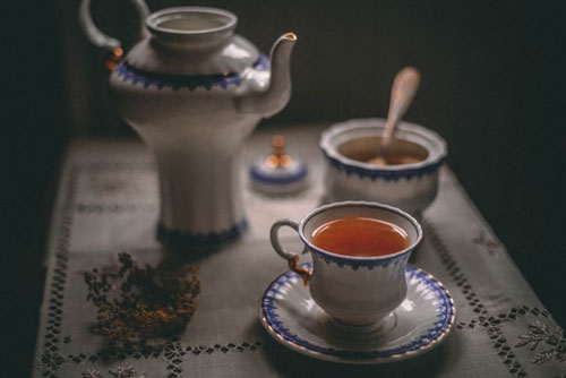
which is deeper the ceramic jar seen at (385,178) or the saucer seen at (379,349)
Comparing how far the ceramic jar seen at (385,178) and the saucer seen at (379,349) are from the camera, the farther is the ceramic jar.
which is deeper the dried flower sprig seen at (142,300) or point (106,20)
Comparing how far the dried flower sprig seen at (142,300) and point (106,20) are from the camera, the farther is point (106,20).
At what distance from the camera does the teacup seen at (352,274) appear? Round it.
The distance from the camera to the teacup seen at (352,274) is 77 cm.
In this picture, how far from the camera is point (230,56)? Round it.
Along the camera's viewing axis, point (230,56) is 87 cm out.
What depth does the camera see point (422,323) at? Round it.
From the viewpoint of this photo, point (422,323) is 80 cm away.
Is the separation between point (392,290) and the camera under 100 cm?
Yes.
